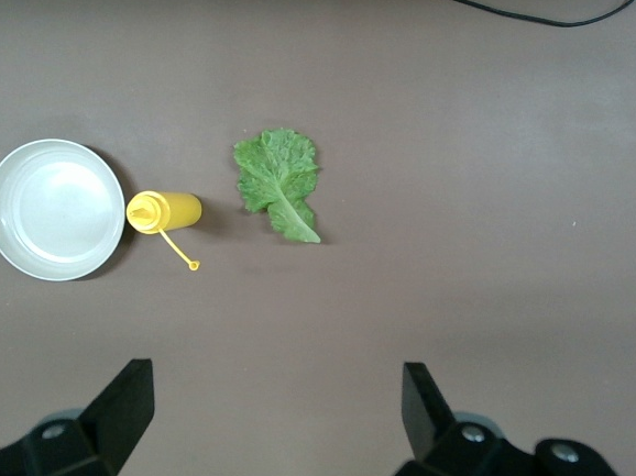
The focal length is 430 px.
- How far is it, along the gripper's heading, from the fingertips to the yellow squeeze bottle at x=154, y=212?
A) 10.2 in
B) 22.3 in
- A
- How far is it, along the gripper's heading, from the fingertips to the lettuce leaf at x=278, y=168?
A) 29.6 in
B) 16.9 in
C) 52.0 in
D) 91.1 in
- B
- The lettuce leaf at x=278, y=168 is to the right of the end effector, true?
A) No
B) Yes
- A
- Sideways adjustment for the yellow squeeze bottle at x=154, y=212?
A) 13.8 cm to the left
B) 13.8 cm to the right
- A
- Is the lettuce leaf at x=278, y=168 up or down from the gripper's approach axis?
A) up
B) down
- A
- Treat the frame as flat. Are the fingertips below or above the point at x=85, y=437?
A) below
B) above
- B
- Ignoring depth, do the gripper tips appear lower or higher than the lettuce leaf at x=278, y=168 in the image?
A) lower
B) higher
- A
